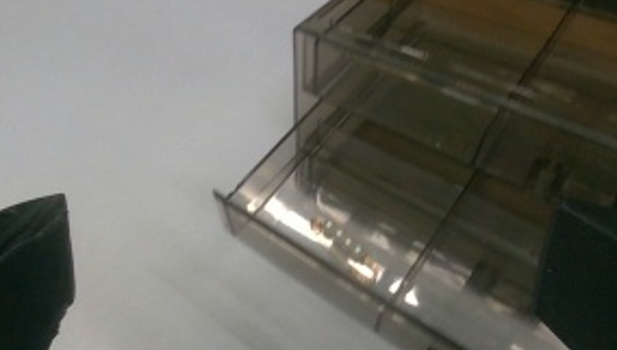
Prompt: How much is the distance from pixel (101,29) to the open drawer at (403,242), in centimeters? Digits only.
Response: 29.8

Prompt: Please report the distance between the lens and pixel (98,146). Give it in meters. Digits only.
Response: 0.290

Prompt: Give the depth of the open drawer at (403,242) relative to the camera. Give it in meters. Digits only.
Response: 0.248

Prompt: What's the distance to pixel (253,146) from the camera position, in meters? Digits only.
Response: 0.291

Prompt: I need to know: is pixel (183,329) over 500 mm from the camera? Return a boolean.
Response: False

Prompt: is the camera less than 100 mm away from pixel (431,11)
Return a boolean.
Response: False

